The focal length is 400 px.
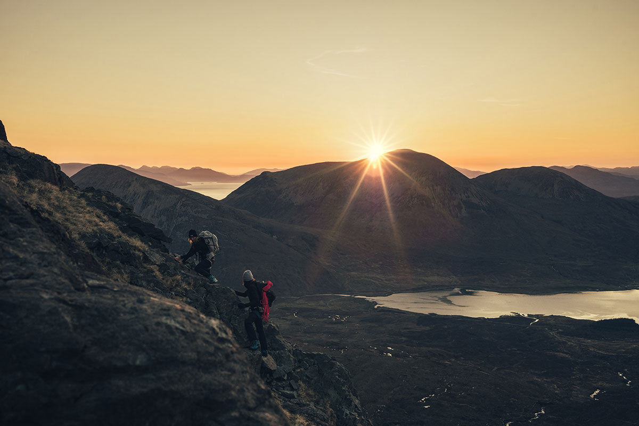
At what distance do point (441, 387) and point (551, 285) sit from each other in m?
60.8

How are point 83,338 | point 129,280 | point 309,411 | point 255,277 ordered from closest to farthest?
point 83,338 → point 129,280 → point 309,411 → point 255,277

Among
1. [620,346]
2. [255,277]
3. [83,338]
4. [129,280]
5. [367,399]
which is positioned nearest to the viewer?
[83,338]

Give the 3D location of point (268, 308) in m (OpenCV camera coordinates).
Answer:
(-1.76, 3.30, 13.84)

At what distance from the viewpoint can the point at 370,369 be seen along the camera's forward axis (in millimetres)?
34125

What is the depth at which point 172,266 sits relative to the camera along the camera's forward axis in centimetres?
1504

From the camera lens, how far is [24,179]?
14.2 metres

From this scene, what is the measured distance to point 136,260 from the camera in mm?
13523

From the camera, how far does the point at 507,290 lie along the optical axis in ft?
251

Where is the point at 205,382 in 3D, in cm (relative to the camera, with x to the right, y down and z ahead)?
(-205, 303, 716)

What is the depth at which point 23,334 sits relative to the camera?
20.1ft

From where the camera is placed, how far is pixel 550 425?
2523 centimetres

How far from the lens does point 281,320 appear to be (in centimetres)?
5216

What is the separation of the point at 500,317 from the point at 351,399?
43048mm

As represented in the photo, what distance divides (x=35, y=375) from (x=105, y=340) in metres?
1.03

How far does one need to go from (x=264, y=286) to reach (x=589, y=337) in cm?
4784

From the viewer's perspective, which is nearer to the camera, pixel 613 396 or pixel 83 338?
pixel 83 338

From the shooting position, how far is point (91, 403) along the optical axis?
6.16 metres

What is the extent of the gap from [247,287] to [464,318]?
155 ft

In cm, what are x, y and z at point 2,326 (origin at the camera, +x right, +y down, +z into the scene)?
(-479, 171, 604)

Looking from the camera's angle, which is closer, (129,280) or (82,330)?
(82,330)

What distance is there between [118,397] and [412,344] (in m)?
40.9

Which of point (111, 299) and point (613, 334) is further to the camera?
point (613, 334)
